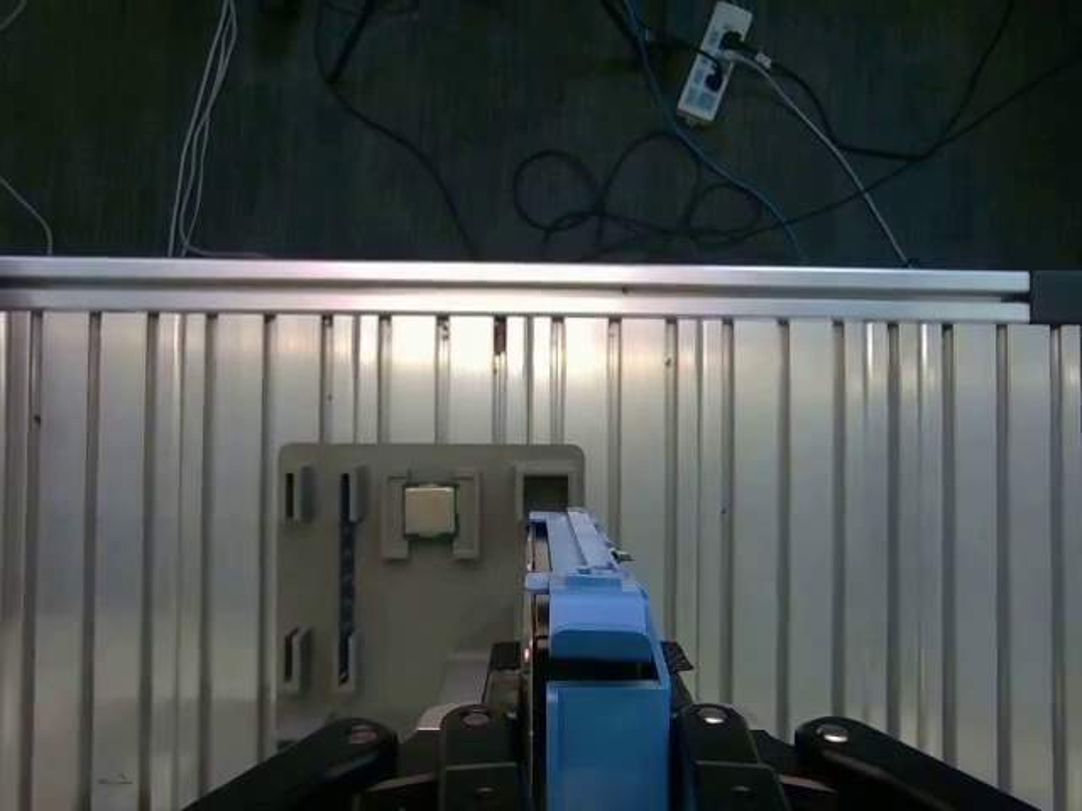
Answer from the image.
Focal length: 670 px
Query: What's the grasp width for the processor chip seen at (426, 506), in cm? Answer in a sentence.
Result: The processor chip seen at (426, 506) measures 3.3 cm across.
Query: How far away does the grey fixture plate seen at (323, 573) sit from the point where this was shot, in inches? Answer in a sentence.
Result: The distance from the camera to the grey fixture plate seen at (323, 573) is 17.7 in.
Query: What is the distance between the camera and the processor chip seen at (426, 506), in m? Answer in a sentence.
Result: Along the camera's viewing axis, the processor chip seen at (426, 506) is 0.441 m out.
